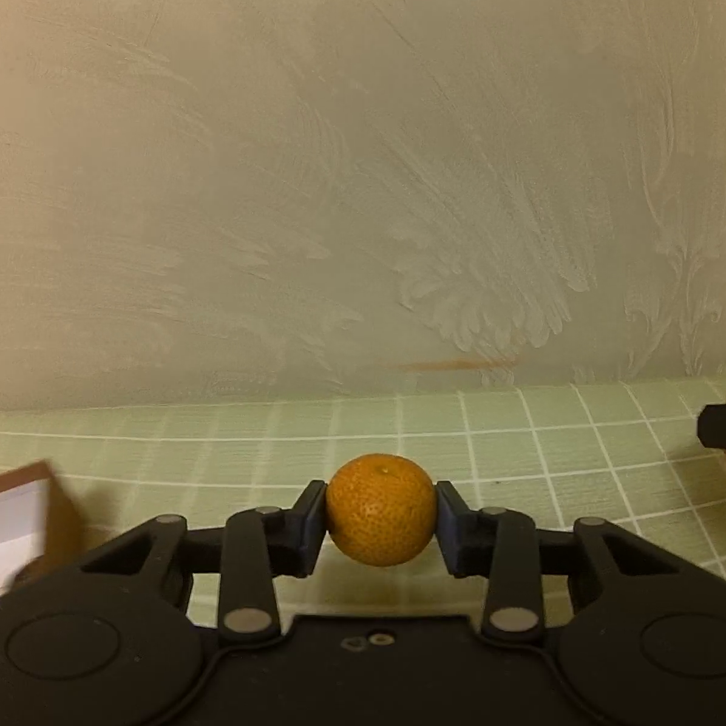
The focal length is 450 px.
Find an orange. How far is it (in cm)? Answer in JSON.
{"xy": [381, 504], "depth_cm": 12.7}
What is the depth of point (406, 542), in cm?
12.6
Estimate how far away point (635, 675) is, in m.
0.043
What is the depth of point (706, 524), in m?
0.175
